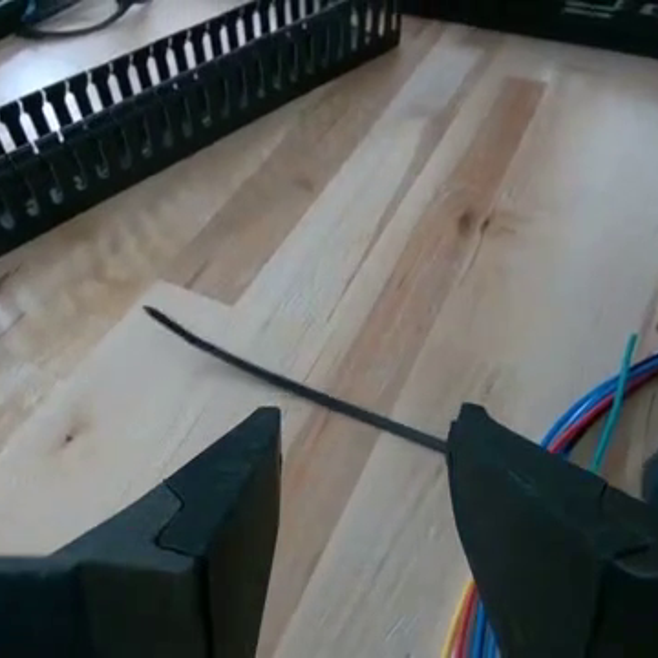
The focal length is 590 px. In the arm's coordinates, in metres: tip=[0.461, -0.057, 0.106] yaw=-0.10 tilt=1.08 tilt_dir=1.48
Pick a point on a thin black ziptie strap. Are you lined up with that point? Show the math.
Thin black ziptie strap: at (430, 441)
Going straight down, the gripper lands at: (341, 618)
Error right in the image ≈ 0.037 m
Error up in the image ≈ 0.063 m
Image right, in the arm's axes = (cos(yaw), sin(yaw)) = (cos(-0.10), sin(-0.10)) = (0.995, -0.100)
Image up, in the arm's axes = (-sin(yaw), cos(yaw)) = (0.100, 0.995)
Move = error right × image right + error up × image up = 0.037 × (0.995, -0.100) + 0.063 × (0.100, 0.995) = (0.043, 0.059) m
Target = tip + move = (0.461, -0.057) + (0.043, 0.059) = (0.504, 0.002) m
Length of the move = √(0.043² + 0.059²) = 0.073 m
Lined up (within 0.02 m)? 0.073 ≥ 0.02, so no
